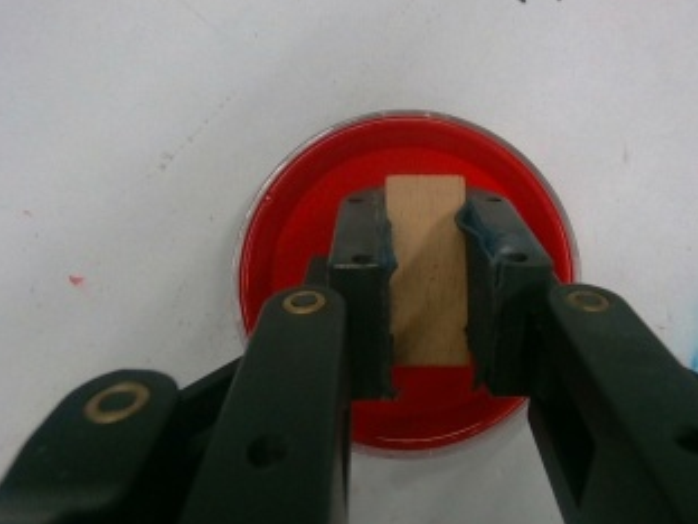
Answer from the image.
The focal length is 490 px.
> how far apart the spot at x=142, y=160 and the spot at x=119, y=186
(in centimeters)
0.9cm
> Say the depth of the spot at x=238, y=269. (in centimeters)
11.2cm
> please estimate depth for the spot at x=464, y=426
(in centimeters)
10.3cm
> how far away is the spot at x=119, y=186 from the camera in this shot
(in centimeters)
13.3cm
